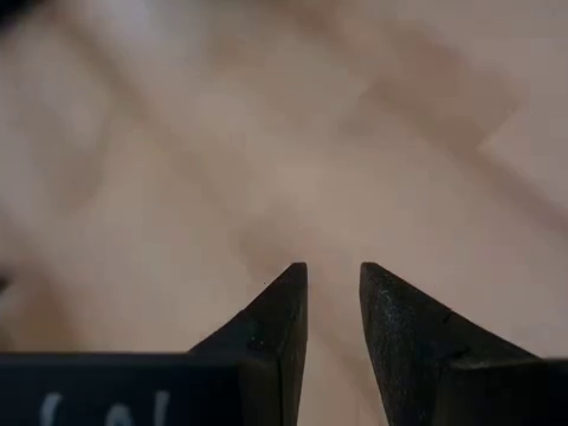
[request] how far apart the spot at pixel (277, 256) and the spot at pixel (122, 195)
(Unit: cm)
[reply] 11.5
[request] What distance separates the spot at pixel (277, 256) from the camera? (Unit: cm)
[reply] 20.7
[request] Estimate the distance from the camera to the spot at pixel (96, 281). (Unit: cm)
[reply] 23.0
